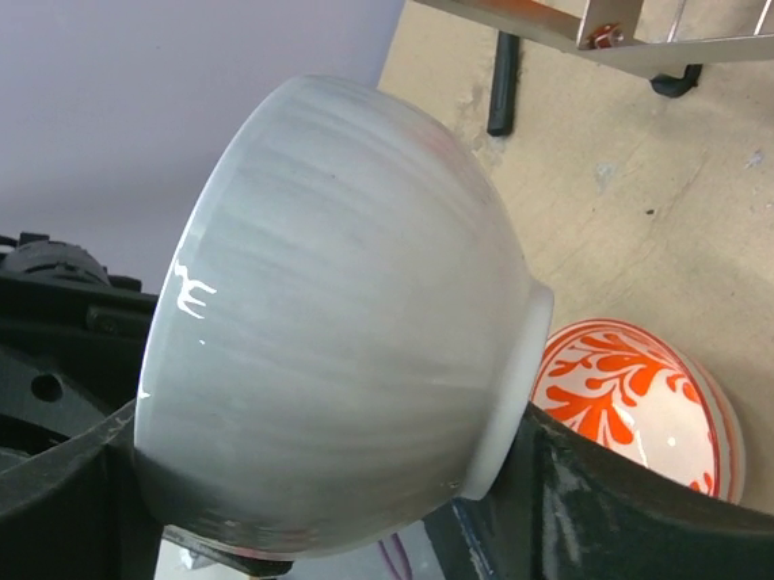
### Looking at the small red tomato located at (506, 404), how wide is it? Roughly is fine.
Not visible.

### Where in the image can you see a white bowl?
(334, 325)

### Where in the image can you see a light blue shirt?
Light blue shirt not found.

